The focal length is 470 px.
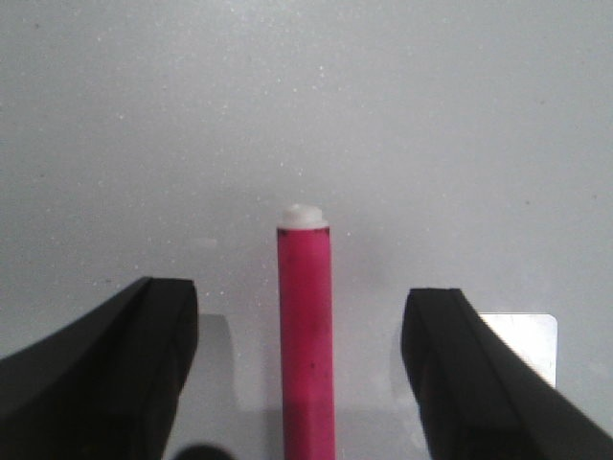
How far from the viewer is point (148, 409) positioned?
76 millimetres

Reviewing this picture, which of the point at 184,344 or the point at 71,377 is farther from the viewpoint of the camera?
the point at 184,344

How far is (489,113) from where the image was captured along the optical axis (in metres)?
0.149

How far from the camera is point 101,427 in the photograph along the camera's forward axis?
71 millimetres

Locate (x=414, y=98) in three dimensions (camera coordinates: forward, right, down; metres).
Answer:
(0.148, 0.034, -0.035)

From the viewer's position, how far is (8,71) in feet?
0.477

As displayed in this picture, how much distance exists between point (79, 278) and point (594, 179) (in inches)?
6.50

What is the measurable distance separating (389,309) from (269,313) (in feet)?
0.125

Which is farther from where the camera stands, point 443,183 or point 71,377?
point 443,183

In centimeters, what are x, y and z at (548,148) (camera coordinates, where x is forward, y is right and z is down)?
(15.0, 7.6, -1.9)

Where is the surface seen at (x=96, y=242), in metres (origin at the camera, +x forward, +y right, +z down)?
(0.147, -0.066, 0.011)

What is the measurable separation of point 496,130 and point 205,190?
0.307 feet

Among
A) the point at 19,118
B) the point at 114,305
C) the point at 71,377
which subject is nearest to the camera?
the point at 71,377

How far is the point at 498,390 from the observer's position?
7.7cm

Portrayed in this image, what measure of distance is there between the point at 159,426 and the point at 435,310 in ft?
0.192

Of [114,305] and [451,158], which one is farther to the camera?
[451,158]

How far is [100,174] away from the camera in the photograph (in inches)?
5.77

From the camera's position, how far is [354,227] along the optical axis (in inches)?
5.86

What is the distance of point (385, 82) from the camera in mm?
148

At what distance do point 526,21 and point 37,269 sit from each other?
0.171 m

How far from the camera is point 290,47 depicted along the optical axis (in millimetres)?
147

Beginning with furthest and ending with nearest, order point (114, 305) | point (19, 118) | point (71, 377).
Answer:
point (19, 118) → point (114, 305) → point (71, 377)

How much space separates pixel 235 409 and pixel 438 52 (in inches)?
5.09
